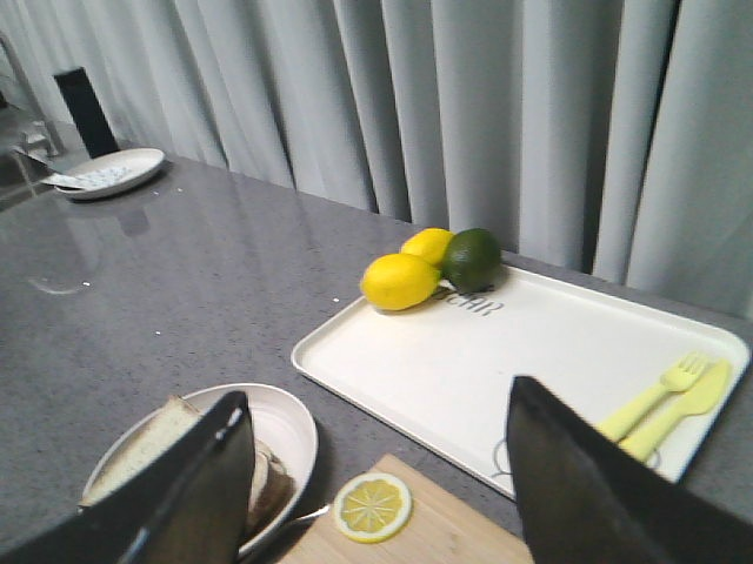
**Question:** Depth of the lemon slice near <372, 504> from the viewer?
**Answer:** 43.4 centimeters

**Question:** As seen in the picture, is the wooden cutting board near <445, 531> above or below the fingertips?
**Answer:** below

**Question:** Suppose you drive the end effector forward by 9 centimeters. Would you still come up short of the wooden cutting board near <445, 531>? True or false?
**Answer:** true

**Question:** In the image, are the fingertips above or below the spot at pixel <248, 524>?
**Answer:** above

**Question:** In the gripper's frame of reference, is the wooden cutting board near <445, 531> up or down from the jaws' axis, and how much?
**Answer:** down 24.6 centimeters

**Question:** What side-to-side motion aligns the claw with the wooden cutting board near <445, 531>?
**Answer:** right 4.6 centimeters

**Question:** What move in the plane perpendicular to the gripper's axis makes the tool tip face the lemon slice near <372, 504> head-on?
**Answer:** left 0.5 centimeters, then down 24.6 centimeters

